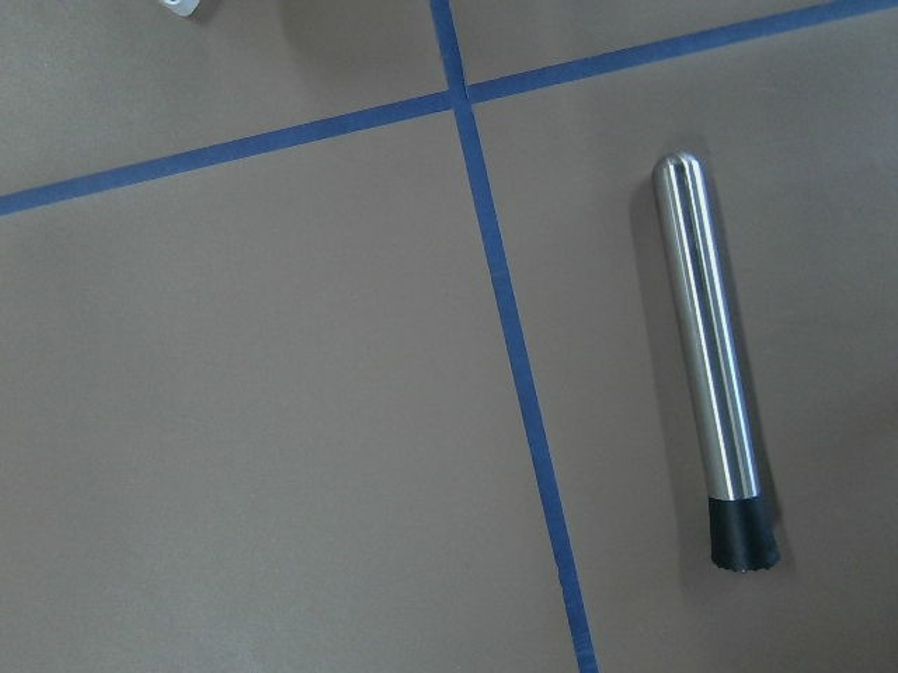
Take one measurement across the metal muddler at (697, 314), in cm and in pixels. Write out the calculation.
Physical span ≈ 21.0 cm
Edge pixels: (667, 157), (748, 570)
Span in the image = √((748 − 667)² + (570 − 157)²) = 421 px
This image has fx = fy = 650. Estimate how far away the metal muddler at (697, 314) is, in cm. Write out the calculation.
Distance from the camera = focal length × physical span ÷ span in the image = 650 × 21.0 ÷ 421 = 32.4 cm
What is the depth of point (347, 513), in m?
0.348
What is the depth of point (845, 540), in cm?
34.5
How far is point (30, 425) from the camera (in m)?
0.348
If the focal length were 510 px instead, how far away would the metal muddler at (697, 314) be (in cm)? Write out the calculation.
Distance from the camera = focal length × physical span ÷ span in the image = 510 × 21.0 ÷ 421 = 25.4 cm
